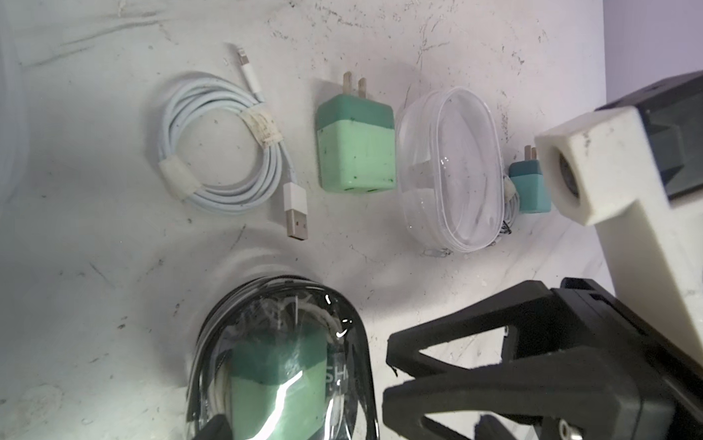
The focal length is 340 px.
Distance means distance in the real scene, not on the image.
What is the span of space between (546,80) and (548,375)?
40.0cm

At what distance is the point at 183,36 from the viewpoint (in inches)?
6.26

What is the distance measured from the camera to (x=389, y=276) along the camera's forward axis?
228 millimetres

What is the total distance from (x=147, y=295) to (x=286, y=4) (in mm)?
157

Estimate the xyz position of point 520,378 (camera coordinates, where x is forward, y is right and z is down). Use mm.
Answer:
(113, 59, 51)

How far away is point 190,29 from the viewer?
161 mm

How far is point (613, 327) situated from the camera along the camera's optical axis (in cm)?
12.6

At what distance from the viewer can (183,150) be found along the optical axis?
0.154 m

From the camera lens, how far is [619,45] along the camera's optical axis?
1.950 feet

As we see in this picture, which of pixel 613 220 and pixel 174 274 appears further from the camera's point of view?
pixel 174 274

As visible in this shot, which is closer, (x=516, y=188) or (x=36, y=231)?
(x=36, y=231)

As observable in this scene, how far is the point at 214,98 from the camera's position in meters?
0.160

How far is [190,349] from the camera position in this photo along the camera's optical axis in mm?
148

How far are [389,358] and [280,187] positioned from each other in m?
0.100

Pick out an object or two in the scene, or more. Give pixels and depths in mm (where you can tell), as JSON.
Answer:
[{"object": "mint charger", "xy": [355, 150], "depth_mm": 181}, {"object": "mint-green charger", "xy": [276, 404], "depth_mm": 126}, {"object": "light blue charger", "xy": [529, 191], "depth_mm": 322}, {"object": "coiled white cable", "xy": [225, 150]}]

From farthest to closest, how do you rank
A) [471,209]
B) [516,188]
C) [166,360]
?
[516,188] > [471,209] > [166,360]

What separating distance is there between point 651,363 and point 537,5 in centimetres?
41.7

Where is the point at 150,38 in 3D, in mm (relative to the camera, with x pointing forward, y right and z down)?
(151, -85, -71)
